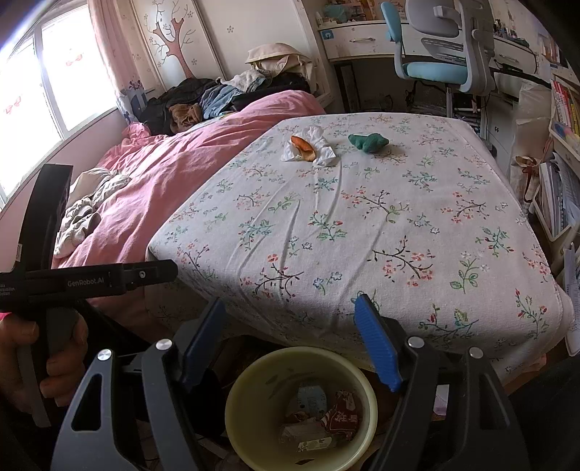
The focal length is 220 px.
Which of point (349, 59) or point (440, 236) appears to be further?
point (349, 59)

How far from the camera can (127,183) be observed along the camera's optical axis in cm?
51.3

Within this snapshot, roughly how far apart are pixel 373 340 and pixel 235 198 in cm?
27.4

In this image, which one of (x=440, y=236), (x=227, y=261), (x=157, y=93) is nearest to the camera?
(x=440, y=236)

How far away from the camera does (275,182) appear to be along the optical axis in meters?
0.31

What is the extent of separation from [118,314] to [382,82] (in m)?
1.81

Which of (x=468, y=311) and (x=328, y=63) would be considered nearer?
(x=468, y=311)

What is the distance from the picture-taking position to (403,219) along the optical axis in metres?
0.19

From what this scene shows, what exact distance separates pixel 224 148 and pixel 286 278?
397mm

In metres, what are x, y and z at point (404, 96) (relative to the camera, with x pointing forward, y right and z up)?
(1.161, 0.798, 1.031)

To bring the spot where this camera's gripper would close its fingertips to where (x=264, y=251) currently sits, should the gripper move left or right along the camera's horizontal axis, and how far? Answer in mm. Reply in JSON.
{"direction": "left", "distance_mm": 26}

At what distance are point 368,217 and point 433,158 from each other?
172 mm

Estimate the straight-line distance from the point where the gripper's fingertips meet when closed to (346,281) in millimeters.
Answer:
56

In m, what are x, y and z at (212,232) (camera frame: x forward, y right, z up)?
(0.261, -0.095, 0.013)

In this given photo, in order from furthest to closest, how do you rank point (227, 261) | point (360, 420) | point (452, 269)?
point (360, 420)
point (227, 261)
point (452, 269)

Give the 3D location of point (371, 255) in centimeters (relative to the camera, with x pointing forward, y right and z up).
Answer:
(17.6, 6.7, -1.0)

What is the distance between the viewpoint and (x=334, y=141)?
0.37 m

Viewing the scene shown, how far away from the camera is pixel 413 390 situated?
4.8 cm

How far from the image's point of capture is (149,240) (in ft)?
1.03

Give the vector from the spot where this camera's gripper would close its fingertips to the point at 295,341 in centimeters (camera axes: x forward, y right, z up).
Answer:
(15.8, 0.6, -9.9)

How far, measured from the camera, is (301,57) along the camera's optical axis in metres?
0.78

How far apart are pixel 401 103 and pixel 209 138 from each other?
1.40 meters

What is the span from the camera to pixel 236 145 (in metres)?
0.47

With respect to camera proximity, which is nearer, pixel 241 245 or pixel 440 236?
pixel 440 236

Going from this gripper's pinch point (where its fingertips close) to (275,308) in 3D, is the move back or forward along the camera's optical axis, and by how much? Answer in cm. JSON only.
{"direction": "forward", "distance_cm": 6.2}

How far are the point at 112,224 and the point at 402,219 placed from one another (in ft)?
1.55

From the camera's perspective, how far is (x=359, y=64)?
45.02 inches
